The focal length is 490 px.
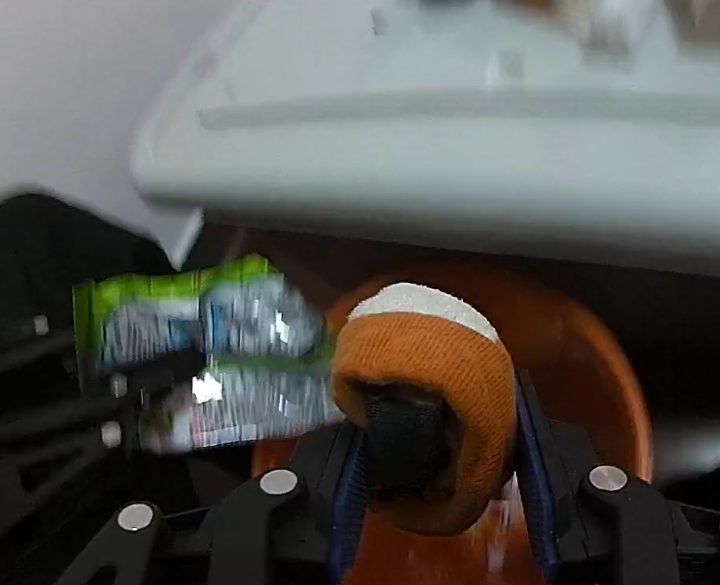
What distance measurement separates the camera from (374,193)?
9.36 inches

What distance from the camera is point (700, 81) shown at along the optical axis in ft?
0.585

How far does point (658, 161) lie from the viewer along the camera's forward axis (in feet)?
0.569

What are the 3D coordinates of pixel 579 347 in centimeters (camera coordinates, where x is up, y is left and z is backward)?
(-3.2, -12.0, -24.7)

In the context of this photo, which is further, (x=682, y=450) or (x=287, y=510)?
(x=682, y=450)

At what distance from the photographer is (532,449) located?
0.279ft

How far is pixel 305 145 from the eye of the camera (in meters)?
0.281

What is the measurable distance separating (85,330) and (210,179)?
16.9 cm

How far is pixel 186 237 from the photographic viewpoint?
0.763 m

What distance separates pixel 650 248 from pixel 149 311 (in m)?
0.201

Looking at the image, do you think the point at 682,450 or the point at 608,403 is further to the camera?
the point at 682,450

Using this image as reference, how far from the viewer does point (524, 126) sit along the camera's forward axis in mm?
215

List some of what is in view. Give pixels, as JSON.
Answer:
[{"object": "white band", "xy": [420, 300]}]

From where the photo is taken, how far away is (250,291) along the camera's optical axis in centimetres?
19.2

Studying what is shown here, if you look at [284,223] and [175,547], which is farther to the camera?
[284,223]

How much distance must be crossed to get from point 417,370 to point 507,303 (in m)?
0.199

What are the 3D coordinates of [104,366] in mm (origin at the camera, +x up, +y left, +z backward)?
(-29, 101, -170)

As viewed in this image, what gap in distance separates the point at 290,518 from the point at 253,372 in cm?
11.9
